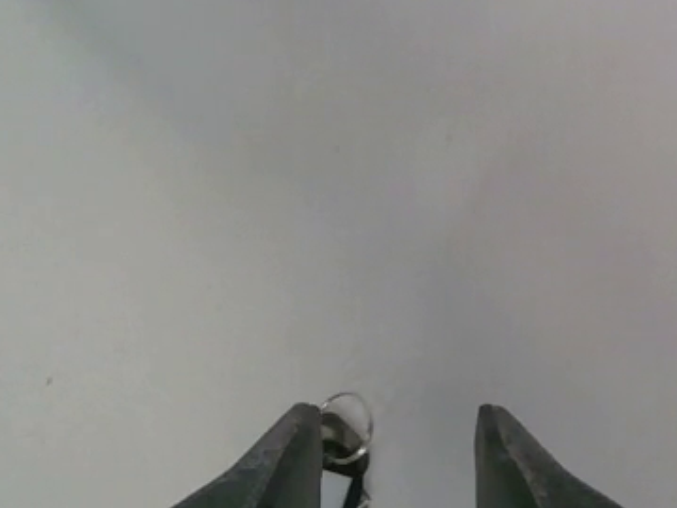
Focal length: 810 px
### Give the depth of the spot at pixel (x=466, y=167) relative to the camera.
approx. 23.7 centimetres

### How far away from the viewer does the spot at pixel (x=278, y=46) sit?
approx. 23.1 centimetres

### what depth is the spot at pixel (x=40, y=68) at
approx. 21.5 centimetres

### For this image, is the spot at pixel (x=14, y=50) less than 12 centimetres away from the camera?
no

